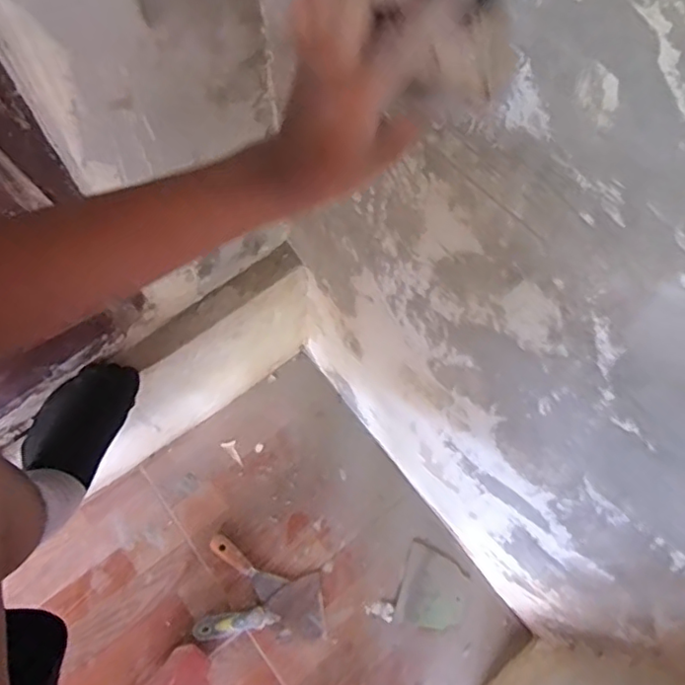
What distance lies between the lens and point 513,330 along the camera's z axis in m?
0.469

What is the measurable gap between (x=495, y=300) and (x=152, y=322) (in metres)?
0.458

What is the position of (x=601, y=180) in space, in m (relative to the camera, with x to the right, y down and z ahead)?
(0.135, -0.084, 0.310)

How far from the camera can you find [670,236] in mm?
295

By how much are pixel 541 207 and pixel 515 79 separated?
0.077 meters

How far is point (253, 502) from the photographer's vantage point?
1.026 metres

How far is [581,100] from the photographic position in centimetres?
29.2

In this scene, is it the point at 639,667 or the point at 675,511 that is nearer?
the point at 675,511

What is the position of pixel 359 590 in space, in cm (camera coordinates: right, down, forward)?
(2.8, 40.9, 98.3)

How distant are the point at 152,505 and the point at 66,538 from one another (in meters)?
0.142

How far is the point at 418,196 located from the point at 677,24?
0.794ft

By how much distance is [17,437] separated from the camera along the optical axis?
2.388 feet

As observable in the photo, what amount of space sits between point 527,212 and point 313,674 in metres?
0.847

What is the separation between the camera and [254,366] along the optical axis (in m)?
1.033

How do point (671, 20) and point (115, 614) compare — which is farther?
point (115, 614)

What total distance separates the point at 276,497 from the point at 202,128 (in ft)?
2.174

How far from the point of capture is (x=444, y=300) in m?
0.537

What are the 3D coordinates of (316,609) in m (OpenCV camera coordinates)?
(-0.043, 0.434, 0.971)

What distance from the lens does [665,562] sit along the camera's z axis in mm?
483

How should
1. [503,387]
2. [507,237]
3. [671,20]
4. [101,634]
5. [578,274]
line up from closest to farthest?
1. [671,20]
2. [578,274]
3. [507,237]
4. [503,387]
5. [101,634]

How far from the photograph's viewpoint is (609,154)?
29.6 centimetres

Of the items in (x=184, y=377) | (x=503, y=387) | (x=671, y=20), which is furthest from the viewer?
(x=184, y=377)

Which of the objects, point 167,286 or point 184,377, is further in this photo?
point 184,377
